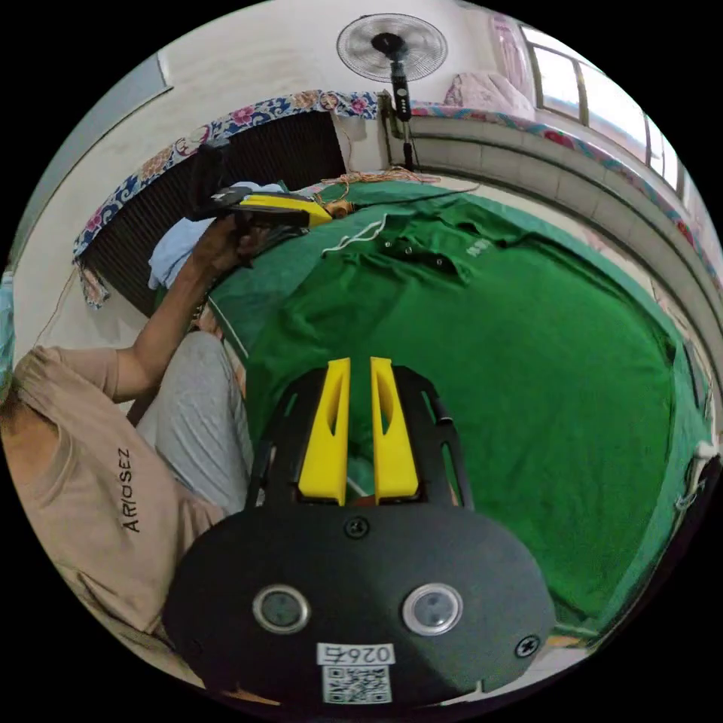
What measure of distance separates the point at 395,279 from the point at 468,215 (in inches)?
13.26

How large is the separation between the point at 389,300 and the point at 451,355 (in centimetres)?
12.9

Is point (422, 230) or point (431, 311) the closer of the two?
point (431, 311)

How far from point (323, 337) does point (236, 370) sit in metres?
0.19

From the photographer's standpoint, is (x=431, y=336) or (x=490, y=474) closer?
(x=490, y=474)

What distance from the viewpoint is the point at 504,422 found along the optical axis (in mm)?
216

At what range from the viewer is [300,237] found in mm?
537

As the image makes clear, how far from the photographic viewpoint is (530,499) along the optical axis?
16.5 cm

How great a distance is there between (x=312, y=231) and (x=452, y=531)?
68.7 centimetres

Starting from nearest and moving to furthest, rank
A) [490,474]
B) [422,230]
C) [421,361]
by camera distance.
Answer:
1. [490,474]
2. [421,361]
3. [422,230]

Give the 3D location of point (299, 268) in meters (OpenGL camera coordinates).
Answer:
(-0.149, 0.221, -0.445)

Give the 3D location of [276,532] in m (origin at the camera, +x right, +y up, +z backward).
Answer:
(-0.023, -0.043, -0.042)

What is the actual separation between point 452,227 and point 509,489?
1.734 feet

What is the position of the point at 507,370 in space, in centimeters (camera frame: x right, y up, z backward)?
(19.1, -0.8, -24.5)

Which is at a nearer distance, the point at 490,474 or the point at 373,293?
the point at 490,474

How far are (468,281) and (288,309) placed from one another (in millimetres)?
317

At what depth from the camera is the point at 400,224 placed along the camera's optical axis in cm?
43.9

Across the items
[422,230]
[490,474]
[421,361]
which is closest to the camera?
[490,474]

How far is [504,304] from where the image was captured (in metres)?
0.29

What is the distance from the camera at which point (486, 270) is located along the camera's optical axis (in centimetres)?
33.6

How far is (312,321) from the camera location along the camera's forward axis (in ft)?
1.09

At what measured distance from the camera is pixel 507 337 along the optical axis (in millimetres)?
267

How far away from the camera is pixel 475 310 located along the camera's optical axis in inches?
11.69
